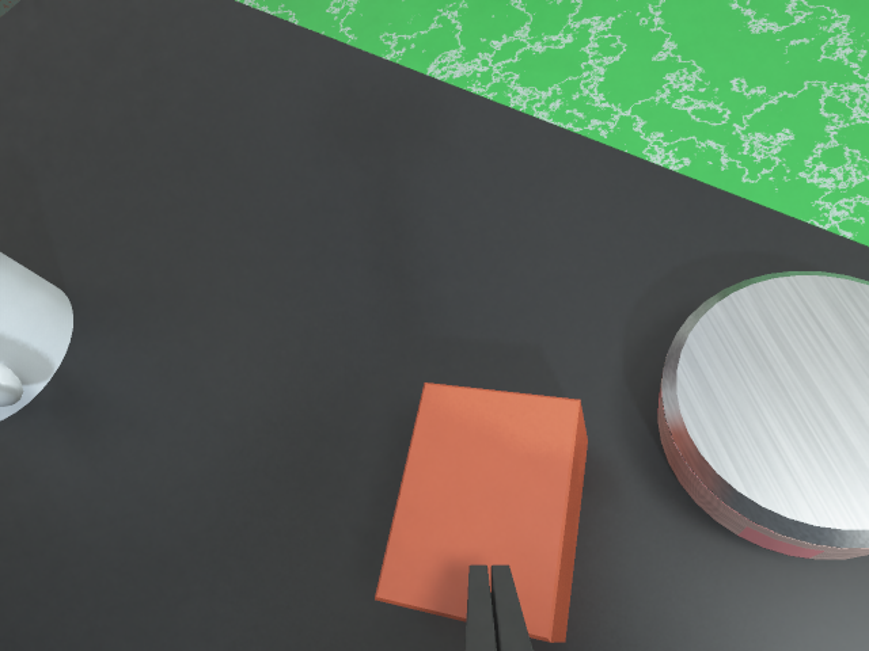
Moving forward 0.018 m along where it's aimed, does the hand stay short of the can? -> Yes
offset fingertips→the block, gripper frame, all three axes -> Right: 0.002 m, up: 0.003 m, forward: 0.030 m
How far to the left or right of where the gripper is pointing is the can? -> Right: 0.085 m
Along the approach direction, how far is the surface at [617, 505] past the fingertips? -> 0.059 m
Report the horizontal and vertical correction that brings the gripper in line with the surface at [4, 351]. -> Left: 0.214 m, up: 0.009 m
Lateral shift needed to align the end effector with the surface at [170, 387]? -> Left: 0.137 m
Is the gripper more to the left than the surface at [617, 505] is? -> Yes
